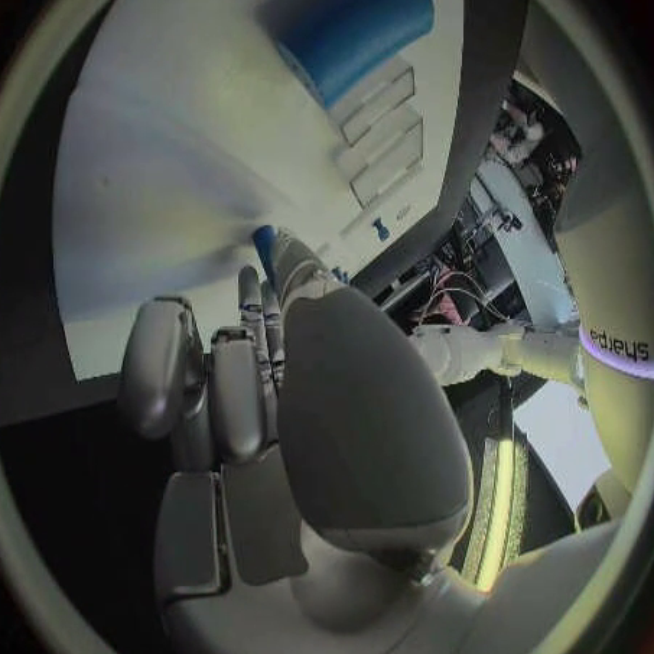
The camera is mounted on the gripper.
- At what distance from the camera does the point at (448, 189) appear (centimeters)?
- about 27.0 cm
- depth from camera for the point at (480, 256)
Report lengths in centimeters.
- about 119.9 cm
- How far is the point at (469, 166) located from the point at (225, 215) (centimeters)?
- about 37.4 cm
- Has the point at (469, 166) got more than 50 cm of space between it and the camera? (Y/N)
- N
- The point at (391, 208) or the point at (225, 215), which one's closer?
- the point at (225, 215)
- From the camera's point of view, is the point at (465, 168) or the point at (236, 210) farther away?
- the point at (465, 168)
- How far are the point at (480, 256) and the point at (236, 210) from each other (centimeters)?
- about 170.0 cm
